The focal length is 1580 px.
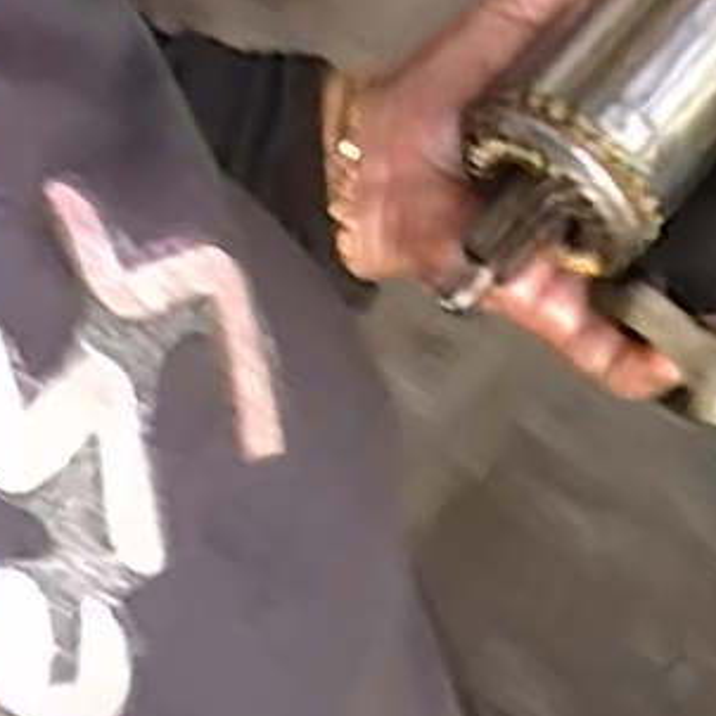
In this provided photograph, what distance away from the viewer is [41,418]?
0.201 metres

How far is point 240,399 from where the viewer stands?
22.8 cm

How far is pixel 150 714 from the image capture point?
0.662 ft

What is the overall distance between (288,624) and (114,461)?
3.8 centimetres

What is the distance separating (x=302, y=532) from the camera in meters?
0.232

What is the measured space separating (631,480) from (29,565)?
50.14 inches

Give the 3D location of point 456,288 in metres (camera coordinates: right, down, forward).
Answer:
(0.027, -0.019, 0.426)

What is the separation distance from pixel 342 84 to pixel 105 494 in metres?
0.289

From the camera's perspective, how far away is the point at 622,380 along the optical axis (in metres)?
0.455

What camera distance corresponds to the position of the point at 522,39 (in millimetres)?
459

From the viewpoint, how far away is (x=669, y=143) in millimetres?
418

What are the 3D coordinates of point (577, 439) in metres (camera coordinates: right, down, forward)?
(0.204, 0.076, 1.467)

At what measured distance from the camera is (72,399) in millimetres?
204

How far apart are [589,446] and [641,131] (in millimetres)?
1069

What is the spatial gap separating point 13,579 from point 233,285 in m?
0.062

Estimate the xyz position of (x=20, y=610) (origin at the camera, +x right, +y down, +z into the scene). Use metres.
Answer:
(-0.040, 0.030, 0.193)

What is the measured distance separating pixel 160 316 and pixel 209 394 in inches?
0.51

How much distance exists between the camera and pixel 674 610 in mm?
1374
